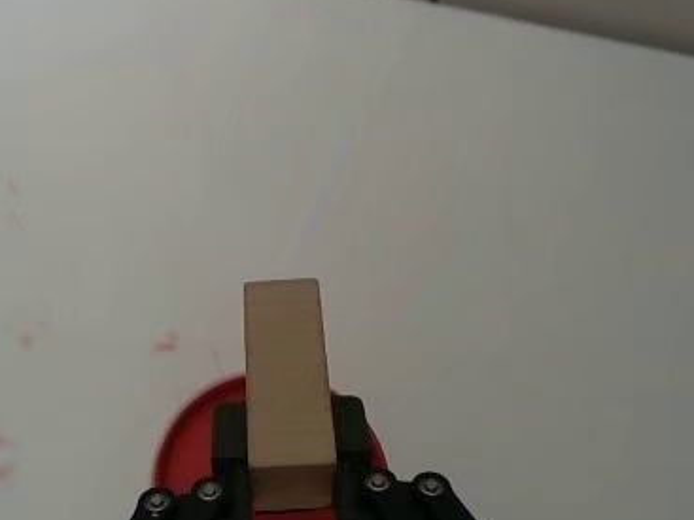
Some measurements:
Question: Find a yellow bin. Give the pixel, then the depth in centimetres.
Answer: I can't answer that: there isn't a yellow bin in the photo.

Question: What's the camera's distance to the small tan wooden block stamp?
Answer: Around 16.5 cm.

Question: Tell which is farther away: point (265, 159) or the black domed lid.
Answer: I don't see any black domed lid in this image.

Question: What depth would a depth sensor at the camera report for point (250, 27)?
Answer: It's about 33.4 cm away.

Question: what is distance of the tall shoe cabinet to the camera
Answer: I don't see any tall shoe cabinet in this image.

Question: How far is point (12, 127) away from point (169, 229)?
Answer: Approximately 8.0 cm.

